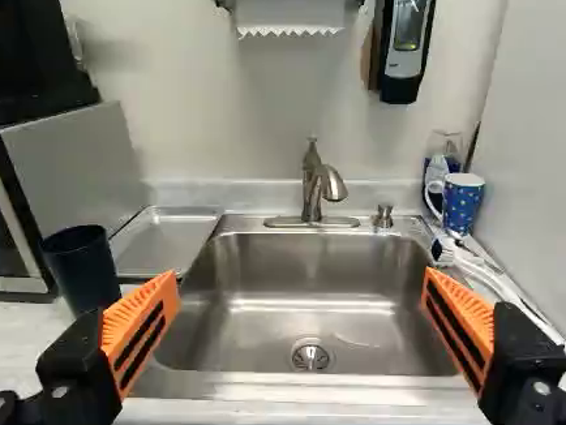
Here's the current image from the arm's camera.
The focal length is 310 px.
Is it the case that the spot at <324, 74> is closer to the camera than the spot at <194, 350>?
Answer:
No
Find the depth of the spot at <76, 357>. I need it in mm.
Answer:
Somewhere near 112 millimeters.
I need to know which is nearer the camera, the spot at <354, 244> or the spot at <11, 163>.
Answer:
Closer: the spot at <11, 163>
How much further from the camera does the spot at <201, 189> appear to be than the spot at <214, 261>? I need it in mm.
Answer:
By about 137 millimeters.
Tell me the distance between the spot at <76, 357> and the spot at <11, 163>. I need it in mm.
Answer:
Just about 545 millimeters.
